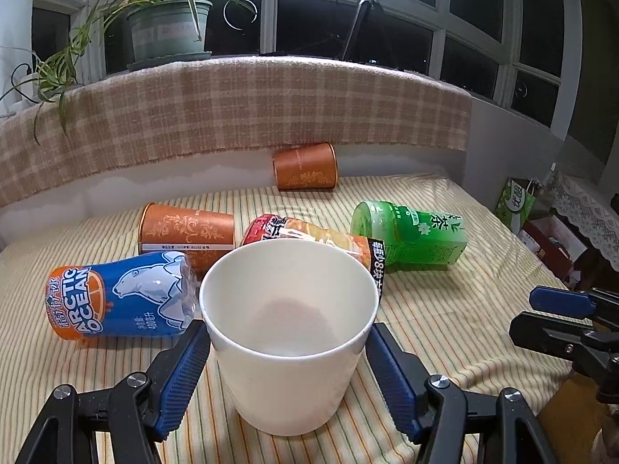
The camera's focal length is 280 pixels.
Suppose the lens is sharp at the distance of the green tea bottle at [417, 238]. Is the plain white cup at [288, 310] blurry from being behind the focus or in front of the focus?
in front of the focus
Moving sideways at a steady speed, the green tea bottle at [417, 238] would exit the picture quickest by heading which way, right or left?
right
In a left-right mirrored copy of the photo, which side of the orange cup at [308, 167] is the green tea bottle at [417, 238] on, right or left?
left
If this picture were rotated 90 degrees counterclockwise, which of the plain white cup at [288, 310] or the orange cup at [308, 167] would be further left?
the orange cup
